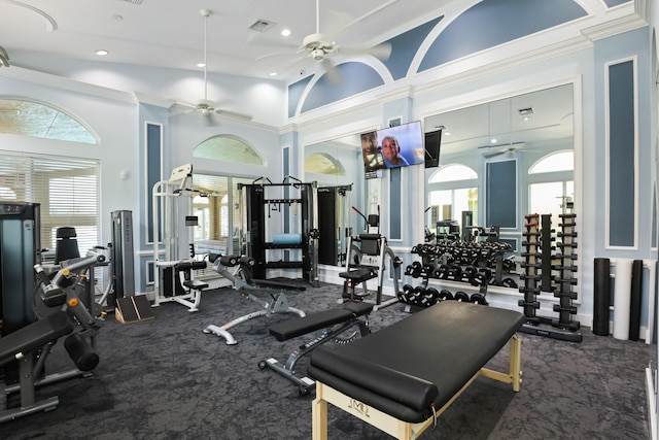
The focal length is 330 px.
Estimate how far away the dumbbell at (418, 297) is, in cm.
433.2
